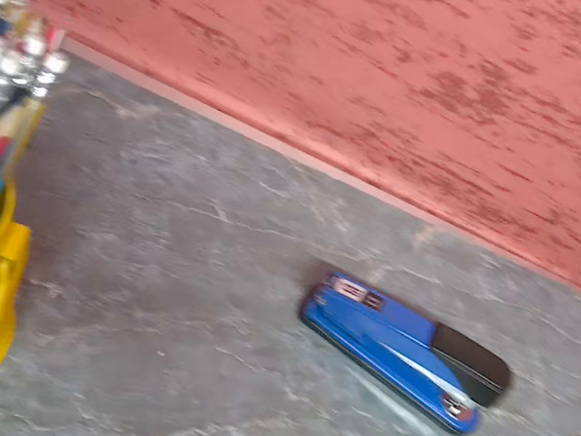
To push the blue stapler toward the handle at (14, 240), should I put my hand on the right or left side of the blue stapler, as seen from the camera? Format: JSON

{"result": "right"}

After turning the image a quarter turn counterclockwise, would the blue stapler sit above or below the handle? Format: JSON

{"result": "above"}

Suppose the wrist-camera picture is spun 180 degrees. Of the blue stapler or the handle, which ends up closer to the image's bottom? Format: JSON

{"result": "the handle"}

